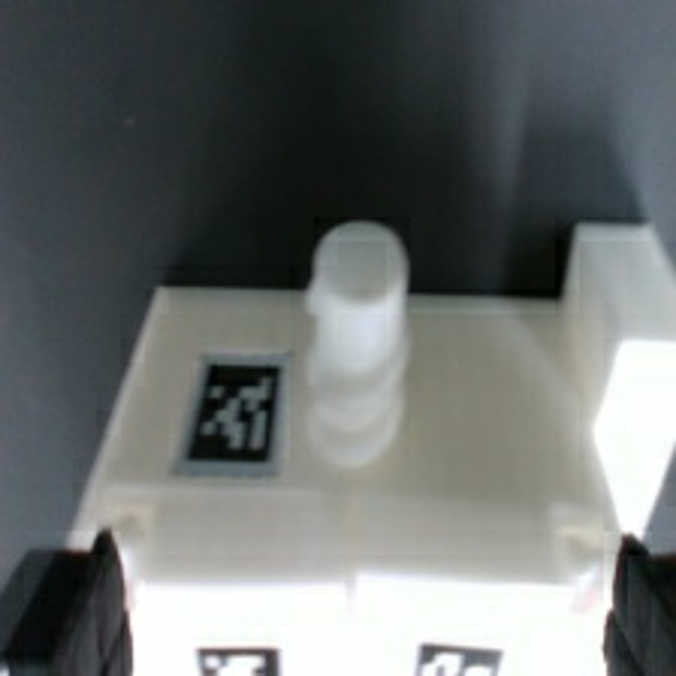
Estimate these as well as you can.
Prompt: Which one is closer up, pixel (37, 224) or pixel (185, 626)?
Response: pixel (185, 626)

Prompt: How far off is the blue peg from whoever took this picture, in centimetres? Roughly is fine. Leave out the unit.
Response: Not in the image

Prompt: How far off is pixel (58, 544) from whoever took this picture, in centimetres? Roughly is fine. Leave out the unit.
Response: 19

